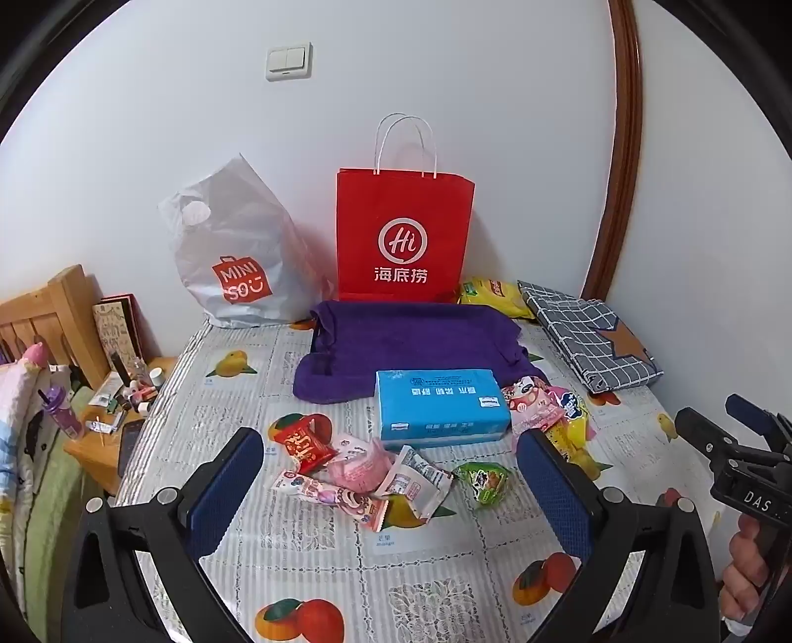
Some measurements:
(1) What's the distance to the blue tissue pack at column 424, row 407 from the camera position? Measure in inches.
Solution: Looks like 13.2 inches.
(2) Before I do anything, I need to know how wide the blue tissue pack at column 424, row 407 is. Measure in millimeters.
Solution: Looks like 94 millimeters.
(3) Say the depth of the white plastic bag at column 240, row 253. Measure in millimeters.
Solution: Around 427 millimeters.
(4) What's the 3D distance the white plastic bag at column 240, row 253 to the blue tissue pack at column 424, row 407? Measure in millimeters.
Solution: My estimate is 362 millimeters.
